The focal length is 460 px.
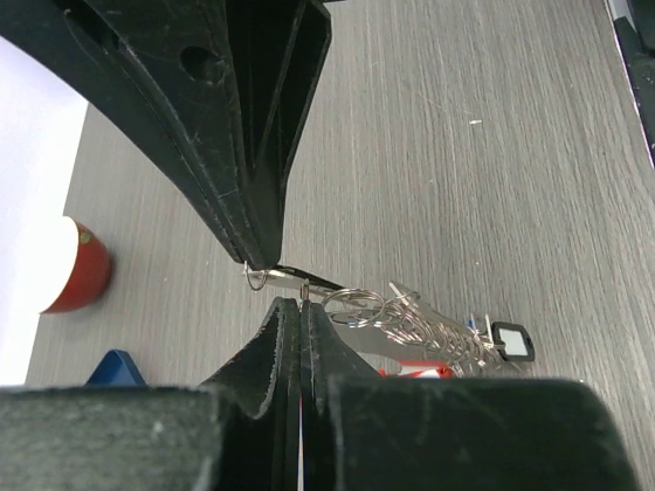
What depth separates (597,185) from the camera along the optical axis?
287 mm

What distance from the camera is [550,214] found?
296 millimetres

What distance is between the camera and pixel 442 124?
0.361 meters

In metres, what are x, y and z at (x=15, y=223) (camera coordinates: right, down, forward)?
(-0.447, -0.031, 0.636)

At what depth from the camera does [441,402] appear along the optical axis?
34 mm

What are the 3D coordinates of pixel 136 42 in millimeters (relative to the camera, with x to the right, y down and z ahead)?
(-34, -36, 81)

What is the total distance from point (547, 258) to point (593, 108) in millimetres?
105

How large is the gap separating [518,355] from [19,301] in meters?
0.646

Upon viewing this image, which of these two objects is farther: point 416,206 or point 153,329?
point 153,329

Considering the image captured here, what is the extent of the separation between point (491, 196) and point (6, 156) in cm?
67.0

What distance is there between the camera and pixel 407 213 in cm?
35.2

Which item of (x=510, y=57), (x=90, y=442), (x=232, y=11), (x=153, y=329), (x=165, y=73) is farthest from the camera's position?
(x=153, y=329)

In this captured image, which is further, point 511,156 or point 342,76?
point 342,76

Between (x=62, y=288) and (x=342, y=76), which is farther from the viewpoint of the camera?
(x=62, y=288)

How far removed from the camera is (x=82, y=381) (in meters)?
0.511

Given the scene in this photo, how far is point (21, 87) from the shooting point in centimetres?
68.3

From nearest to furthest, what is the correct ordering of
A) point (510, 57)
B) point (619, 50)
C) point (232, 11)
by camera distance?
point (232, 11) → point (619, 50) → point (510, 57)

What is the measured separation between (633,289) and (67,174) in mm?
736

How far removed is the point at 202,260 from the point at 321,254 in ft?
0.475

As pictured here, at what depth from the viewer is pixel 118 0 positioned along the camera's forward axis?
0.237ft

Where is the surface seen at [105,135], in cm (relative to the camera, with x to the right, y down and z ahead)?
(-33.1, -16.5, 67.3)

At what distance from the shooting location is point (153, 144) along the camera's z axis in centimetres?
10.9
